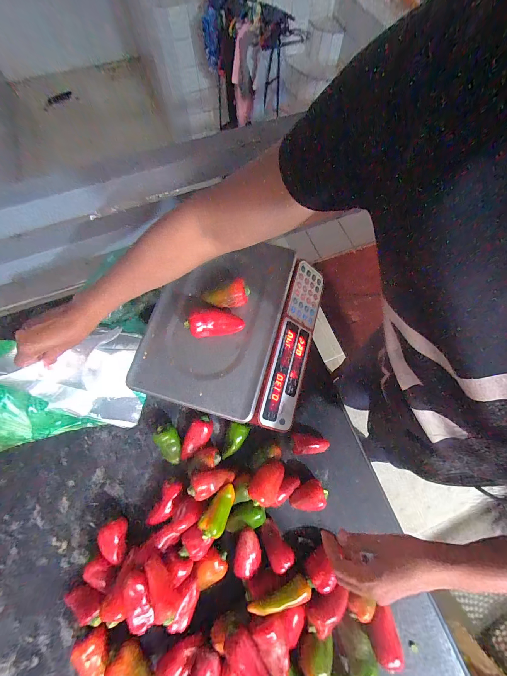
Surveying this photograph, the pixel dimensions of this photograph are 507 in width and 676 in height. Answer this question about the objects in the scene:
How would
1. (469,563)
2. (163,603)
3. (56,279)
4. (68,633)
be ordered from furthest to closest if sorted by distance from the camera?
(56,279), (68,633), (163,603), (469,563)

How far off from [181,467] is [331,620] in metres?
0.33

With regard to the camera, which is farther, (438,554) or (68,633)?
(68,633)

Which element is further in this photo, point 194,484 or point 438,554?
point 194,484

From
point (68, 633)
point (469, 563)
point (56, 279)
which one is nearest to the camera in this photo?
point (469, 563)

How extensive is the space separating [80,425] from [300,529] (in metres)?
0.46

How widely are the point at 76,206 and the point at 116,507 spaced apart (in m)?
0.56

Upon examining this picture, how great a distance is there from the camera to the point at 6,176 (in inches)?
15.46

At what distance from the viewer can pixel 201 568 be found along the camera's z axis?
43.2 cm

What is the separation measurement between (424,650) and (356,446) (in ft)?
1.03

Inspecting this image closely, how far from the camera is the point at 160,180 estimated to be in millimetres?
484

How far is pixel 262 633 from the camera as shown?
15.07 inches

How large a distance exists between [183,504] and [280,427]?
0.22 metres

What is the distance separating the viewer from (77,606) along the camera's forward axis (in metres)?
0.41

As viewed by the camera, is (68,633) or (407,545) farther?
(68,633)

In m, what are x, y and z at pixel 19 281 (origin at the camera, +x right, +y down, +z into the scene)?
(-0.486, -0.118, 0.539)

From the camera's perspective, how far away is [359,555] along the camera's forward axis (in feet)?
1.08

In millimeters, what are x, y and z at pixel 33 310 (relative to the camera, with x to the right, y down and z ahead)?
(-505, -63, 596)

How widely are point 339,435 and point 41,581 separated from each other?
58.3 centimetres

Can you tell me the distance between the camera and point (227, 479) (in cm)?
46.8

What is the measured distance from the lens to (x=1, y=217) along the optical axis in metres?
0.44

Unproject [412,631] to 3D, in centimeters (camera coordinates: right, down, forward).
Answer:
(26.3, 48.4, 42.9)

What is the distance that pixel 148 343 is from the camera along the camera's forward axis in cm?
47.1
